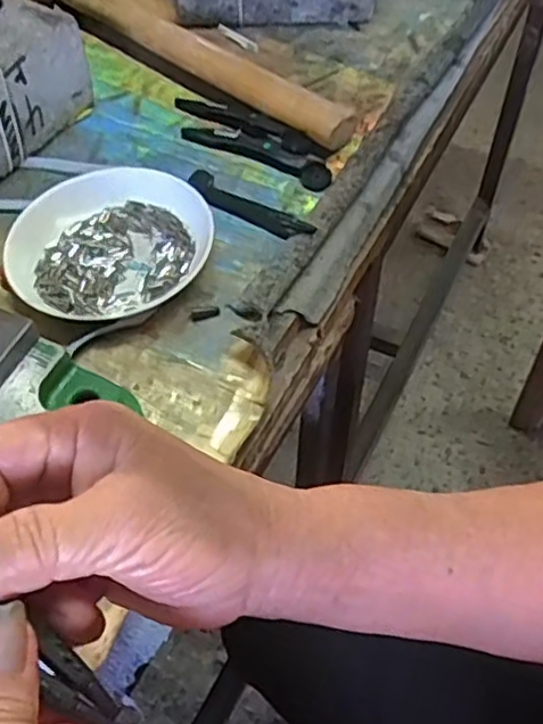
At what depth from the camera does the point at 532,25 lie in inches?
35.27

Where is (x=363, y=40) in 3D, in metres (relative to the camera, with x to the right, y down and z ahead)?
(0.066, -0.234, 0.568)

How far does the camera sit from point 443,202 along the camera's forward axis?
4.172 ft

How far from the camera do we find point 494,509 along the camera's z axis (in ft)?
0.898

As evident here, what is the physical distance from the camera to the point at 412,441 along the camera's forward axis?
98.9cm

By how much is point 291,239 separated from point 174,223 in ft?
0.232

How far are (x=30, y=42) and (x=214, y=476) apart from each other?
36.1 cm

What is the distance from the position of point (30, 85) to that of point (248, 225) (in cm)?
16.6

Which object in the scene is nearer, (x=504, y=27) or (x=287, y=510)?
(x=287, y=510)

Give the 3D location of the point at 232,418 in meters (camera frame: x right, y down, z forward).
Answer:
(-0.020, 0.029, 0.361)

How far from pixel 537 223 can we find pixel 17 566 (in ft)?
3.794

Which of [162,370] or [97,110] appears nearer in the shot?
[162,370]

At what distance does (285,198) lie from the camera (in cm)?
46.6

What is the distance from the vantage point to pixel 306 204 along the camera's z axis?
458 millimetres

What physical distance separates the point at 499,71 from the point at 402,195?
839 mm

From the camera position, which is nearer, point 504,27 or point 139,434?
point 139,434

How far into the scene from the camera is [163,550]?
7.93 inches

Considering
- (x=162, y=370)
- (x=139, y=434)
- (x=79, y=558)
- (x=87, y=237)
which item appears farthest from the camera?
(x=87, y=237)

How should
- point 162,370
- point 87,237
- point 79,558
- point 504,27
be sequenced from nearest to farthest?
point 79,558 < point 162,370 < point 87,237 < point 504,27

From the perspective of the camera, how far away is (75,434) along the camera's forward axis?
0.217 metres

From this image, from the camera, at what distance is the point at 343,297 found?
0.448m

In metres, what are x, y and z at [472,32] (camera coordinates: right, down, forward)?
(0.145, -0.237, 0.565)

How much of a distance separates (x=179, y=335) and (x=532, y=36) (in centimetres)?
71.6
